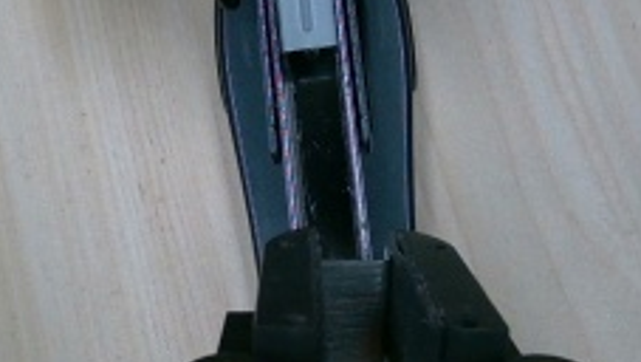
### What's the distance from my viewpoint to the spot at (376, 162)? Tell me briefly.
The spot at (376, 162) is at a depth of 15.6 cm.

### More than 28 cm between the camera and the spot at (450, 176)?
no

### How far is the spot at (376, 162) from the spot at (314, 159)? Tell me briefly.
The estimated distance from the spot at (314, 159) to the spot at (376, 162) is 2.1 cm.

